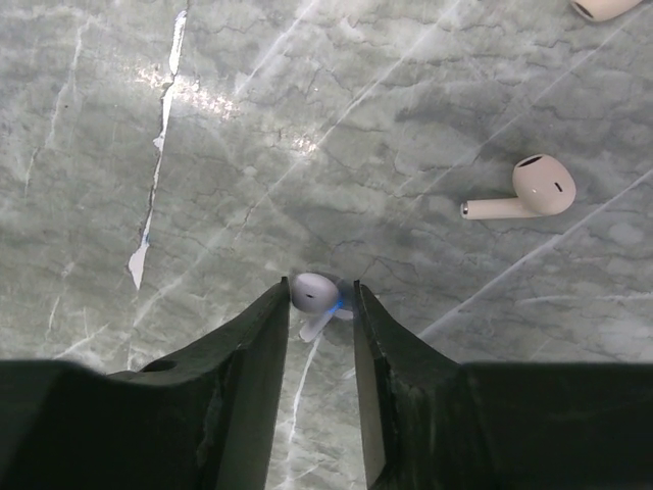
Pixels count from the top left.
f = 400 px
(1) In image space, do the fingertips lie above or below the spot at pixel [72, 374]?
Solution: Above
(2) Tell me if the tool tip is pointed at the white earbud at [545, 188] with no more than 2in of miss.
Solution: No
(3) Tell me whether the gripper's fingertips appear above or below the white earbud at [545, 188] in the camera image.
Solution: Below
